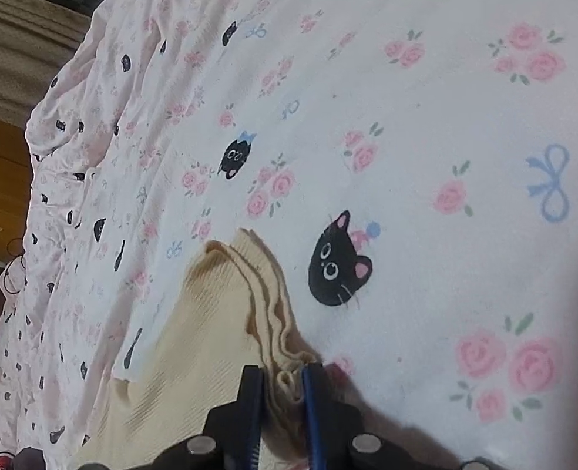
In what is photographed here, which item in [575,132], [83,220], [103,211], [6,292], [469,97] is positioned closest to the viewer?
[575,132]

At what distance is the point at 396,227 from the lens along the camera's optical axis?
10.8 cm

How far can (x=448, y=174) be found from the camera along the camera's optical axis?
9.9 cm

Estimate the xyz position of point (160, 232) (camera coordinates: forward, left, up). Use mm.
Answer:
(253, 93, 3)

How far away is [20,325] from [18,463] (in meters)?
0.574

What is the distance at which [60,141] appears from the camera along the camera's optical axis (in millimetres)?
682

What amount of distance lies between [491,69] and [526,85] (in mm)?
15

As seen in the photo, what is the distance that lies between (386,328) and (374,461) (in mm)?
42

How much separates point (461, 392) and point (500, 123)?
0.074m

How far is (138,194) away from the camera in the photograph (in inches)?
13.21

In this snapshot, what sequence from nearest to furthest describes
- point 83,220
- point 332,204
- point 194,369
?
point 332,204
point 194,369
point 83,220

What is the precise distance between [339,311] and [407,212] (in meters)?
0.038

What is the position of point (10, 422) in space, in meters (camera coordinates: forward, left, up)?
(0.847, 0.968, -0.608)

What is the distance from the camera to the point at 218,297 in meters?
0.160

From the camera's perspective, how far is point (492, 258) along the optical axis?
0.081m

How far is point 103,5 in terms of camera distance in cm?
57.1

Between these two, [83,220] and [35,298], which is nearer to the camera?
[83,220]

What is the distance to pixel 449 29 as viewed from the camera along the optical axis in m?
0.113

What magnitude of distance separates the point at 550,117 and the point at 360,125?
74 millimetres

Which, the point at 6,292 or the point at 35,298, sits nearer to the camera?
the point at 35,298

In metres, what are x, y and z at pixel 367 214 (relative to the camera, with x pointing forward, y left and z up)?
(0.119, -0.026, 0.007)

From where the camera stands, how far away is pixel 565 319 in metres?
0.061
